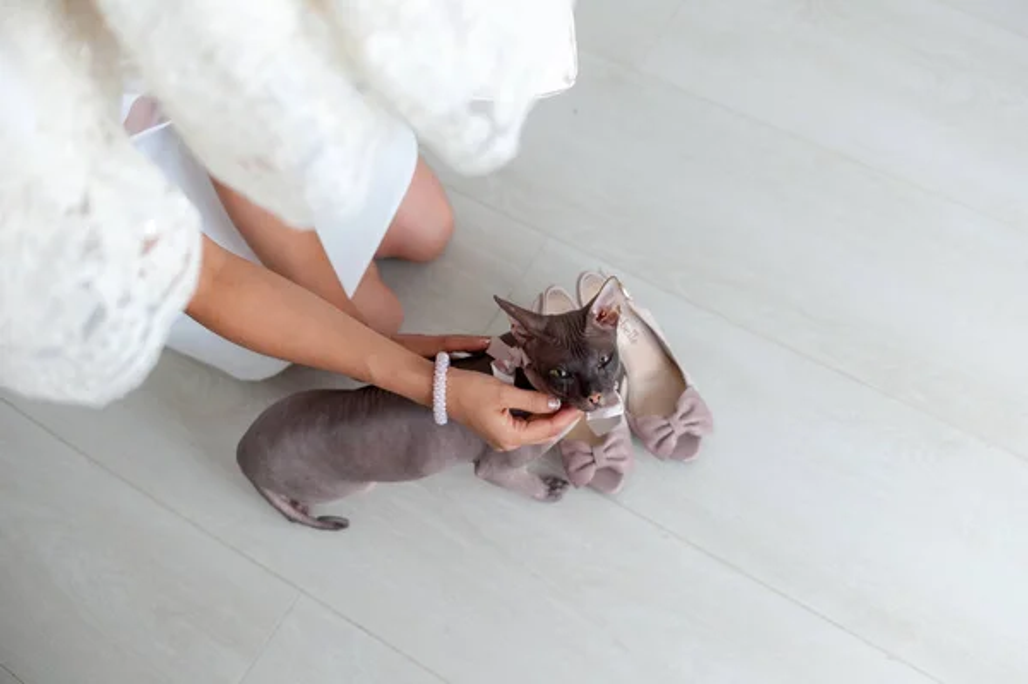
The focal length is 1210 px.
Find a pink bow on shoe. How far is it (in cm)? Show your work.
Pixel: (675, 427)
Opposite edges: (643, 443), (710, 410)
Apparent span = sqrt((710 - 643)**2 + (443 - 410)**2) = 75 px
Actual span ~ 8.1 cm
Distance from the camera = focal length * actual span / apparent span = 1210 * 8.1 / 75 = 130.7 cm
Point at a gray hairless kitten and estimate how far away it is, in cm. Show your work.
Pixel: (408, 431)
Opposite edges: (254, 482), (617, 355)
Apparent span = sqrt((617 - 254)**2 + (482 - 355)**2) = 385 px
Actual span ~ 37.2 cm
Distance from the camera = focal length * actual span / apparent span = 1210 * 37.2 / 385 = 116.9 cm
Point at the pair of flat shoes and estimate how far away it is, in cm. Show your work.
Pixel: (638, 391)
Opposite edges: (614, 278), (622, 486)
Apparent span = sqrt((622 - 614)**2 + (486 - 278)**2) = 208 px
Actual span ~ 22.9 cm
Distance from the camera = focal length * actual span / apparent span = 1210 * 22.9 / 208 = 133.2 cm
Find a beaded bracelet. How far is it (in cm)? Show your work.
Pixel: (439, 388)
Opposite edges: (439, 424), (441, 352)
Apparent span = sqrt((441 - 439)**2 + (424 - 352)**2) = 72 px
Actual span ~ 6.5 cm
Distance from the camera = focal length * actual span / apparent span = 1210 * 6.5 / 72 = 109.2 cm
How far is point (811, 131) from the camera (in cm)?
151.6
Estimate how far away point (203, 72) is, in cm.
70.6
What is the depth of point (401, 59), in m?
0.727
